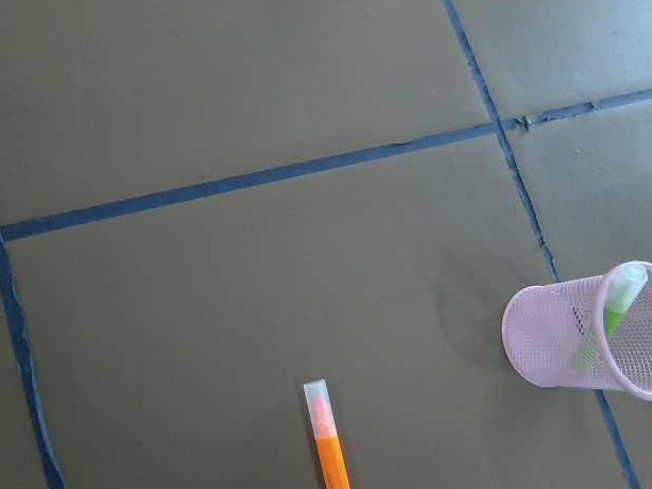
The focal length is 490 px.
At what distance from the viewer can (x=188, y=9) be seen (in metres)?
0.378

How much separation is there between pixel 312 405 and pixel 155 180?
189 mm

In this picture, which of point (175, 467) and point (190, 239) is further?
point (190, 239)

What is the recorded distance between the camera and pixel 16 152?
0.317m

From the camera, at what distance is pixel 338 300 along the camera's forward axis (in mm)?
365

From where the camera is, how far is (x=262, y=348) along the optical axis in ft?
1.115

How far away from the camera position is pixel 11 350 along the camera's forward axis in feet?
0.957

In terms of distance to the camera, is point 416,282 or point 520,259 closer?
point 416,282

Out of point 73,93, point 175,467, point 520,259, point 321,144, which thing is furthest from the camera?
point 520,259

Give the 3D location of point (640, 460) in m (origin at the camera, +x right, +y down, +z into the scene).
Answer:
(0.268, 0.184, 0.421)

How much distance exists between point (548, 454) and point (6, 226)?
1.393ft

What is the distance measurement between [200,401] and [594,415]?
1.062 ft

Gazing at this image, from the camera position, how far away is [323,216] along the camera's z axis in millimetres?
376

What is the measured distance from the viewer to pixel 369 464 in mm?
345

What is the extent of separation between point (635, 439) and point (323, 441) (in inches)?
11.21

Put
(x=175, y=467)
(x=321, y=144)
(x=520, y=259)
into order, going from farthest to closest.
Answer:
1. (x=520, y=259)
2. (x=321, y=144)
3. (x=175, y=467)

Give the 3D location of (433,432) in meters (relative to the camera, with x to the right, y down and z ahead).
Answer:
(0.080, 0.139, 0.366)

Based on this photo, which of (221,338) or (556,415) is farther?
(556,415)

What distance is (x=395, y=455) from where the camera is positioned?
35.3 cm

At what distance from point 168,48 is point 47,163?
0.121m

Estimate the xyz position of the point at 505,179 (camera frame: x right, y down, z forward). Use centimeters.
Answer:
(16.0, -5.8, 44.1)

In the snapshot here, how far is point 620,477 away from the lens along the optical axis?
1.346 ft

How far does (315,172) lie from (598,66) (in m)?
0.344
